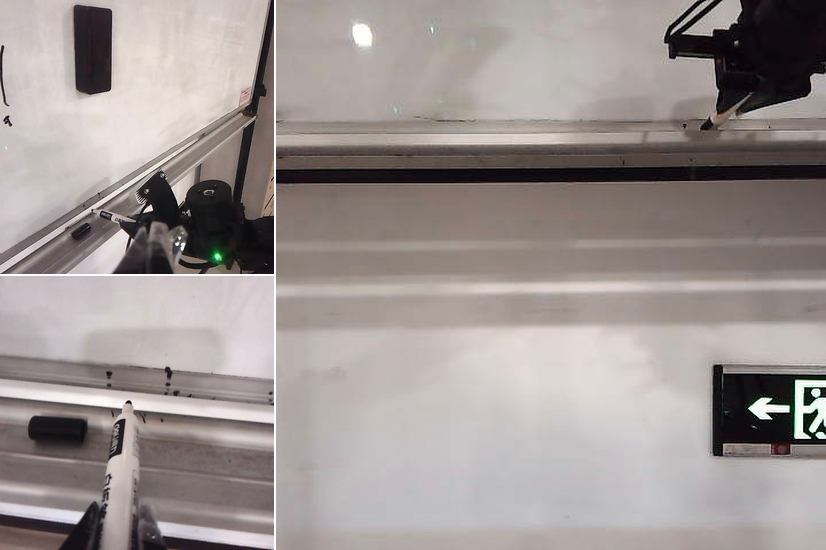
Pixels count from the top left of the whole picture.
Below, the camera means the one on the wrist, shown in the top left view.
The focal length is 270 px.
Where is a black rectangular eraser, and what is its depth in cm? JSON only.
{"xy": [92, 49], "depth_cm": 39.6}
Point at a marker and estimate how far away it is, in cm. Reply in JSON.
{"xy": [110, 216], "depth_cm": 50.5}
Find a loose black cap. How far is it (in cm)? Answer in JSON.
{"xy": [80, 230], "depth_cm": 49.4}
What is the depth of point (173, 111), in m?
0.681
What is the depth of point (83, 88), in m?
0.415
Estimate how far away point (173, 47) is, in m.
0.595
